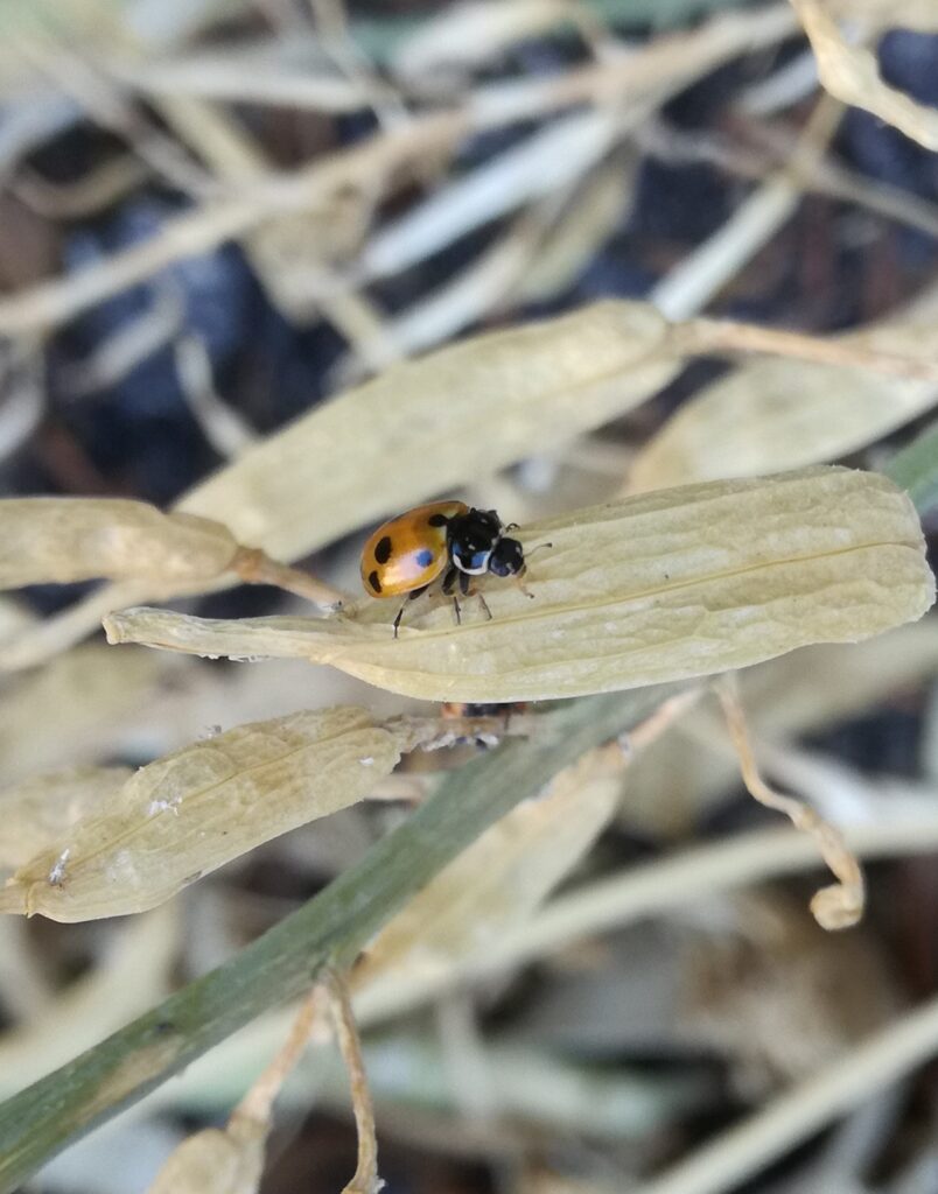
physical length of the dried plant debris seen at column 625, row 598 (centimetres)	2.6
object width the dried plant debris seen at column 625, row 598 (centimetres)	0.6
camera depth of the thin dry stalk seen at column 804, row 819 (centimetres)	6.7
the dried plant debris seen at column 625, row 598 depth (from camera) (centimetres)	6.1
